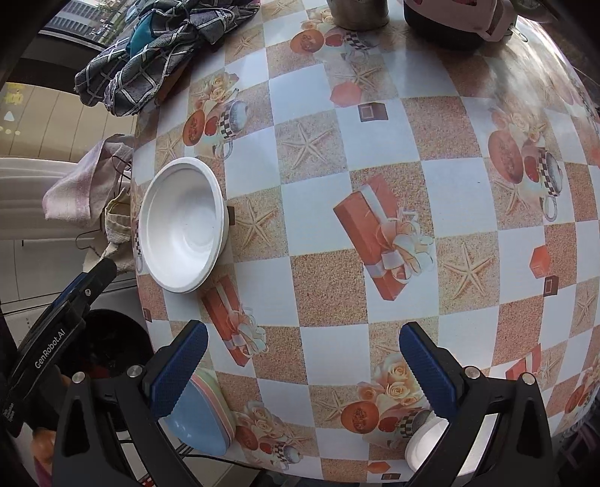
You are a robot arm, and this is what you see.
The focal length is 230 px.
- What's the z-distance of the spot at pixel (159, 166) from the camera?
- 10.6 inches.
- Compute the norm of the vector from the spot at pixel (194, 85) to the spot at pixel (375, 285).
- 14.1 inches.
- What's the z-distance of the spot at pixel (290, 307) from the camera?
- 8.7 inches.
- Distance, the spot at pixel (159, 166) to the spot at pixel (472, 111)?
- 15.7 inches.
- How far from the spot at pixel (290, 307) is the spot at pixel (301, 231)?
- 2.9 inches.
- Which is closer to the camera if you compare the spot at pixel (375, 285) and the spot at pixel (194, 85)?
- The spot at pixel (375, 285).
